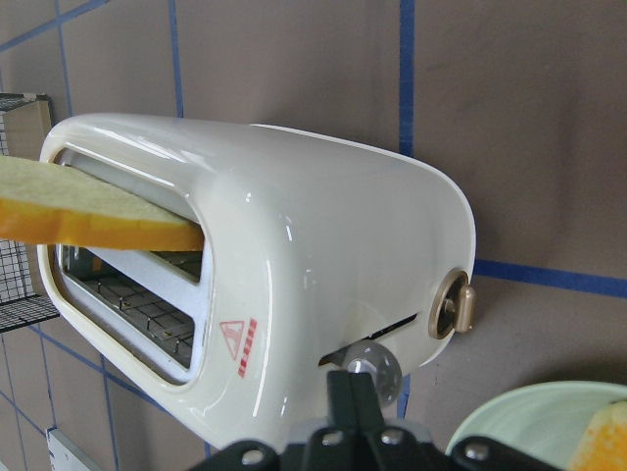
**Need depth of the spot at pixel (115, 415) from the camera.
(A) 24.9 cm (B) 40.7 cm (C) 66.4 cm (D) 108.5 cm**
(C) 66.4 cm

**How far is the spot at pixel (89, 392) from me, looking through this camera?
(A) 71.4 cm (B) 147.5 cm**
(A) 71.4 cm

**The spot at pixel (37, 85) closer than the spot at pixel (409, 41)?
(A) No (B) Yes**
(A) No

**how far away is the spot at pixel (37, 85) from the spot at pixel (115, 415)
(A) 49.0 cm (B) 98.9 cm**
(A) 49.0 cm

